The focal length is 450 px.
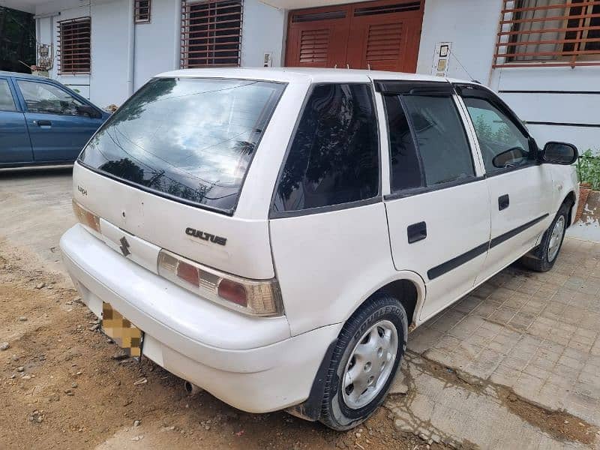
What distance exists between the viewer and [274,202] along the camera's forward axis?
1.70 metres

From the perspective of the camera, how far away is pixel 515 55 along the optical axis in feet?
19.0

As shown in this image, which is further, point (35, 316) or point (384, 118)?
point (35, 316)

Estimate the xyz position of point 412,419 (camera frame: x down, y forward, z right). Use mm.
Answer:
(982, 2287, 566)

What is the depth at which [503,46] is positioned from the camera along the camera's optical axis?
594 cm

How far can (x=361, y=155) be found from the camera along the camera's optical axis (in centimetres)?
204

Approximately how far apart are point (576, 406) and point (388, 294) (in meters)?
1.26

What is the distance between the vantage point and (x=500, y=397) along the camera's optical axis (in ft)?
8.20

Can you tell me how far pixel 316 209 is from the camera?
1.80 meters

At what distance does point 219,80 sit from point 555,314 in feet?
10.0

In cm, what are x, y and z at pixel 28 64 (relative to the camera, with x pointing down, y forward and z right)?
(-581, 1645, -984)

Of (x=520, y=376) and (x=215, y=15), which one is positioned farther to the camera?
(x=215, y=15)

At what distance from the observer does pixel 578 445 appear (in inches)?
86.0

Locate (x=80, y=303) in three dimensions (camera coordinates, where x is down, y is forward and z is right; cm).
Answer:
(55, 321, -155)

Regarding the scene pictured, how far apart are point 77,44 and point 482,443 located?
14.1 m

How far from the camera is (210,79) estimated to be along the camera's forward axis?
2268 mm

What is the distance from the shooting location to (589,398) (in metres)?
2.52

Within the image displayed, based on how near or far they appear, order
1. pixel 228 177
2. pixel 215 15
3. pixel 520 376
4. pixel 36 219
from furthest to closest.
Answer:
1. pixel 215 15
2. pixel 36 219
3. pixel 520 376
4. pixel 228 177

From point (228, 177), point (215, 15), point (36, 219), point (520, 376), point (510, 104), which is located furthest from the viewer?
point (215, 15)

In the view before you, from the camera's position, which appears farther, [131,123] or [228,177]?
[131,123]

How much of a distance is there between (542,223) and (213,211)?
3.14m

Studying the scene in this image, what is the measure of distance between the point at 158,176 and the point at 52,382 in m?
1.30

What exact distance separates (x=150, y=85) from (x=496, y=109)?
2.40 metres
